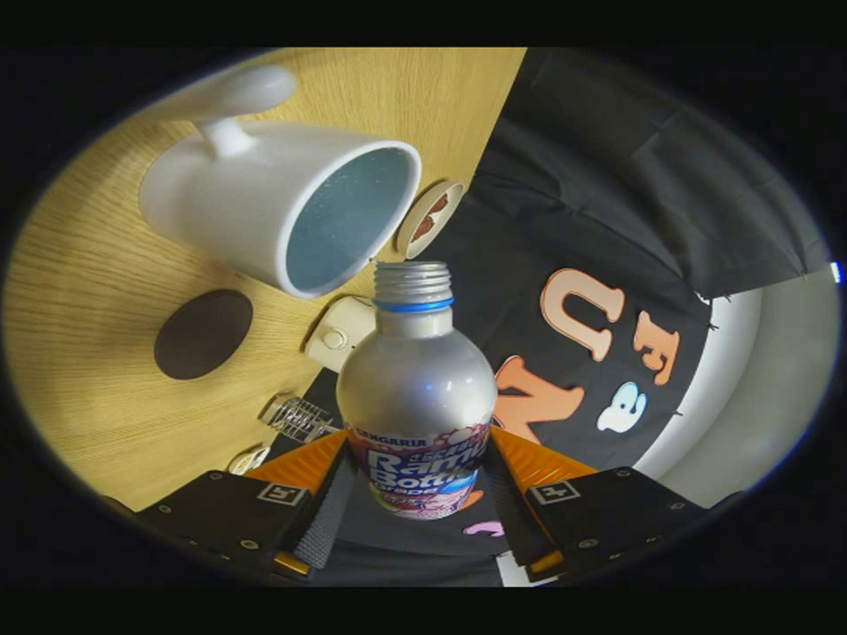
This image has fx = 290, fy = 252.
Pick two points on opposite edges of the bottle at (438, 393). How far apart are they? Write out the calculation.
Actual span ≈ 6.2 cm
Opposite edges: (340, 371), (493, 406)
Span in pixels = √((493 − 340)² + (406 − 371)²) = 157 px
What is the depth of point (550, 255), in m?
0.745
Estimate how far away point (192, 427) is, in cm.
24.1
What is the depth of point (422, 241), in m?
0.615
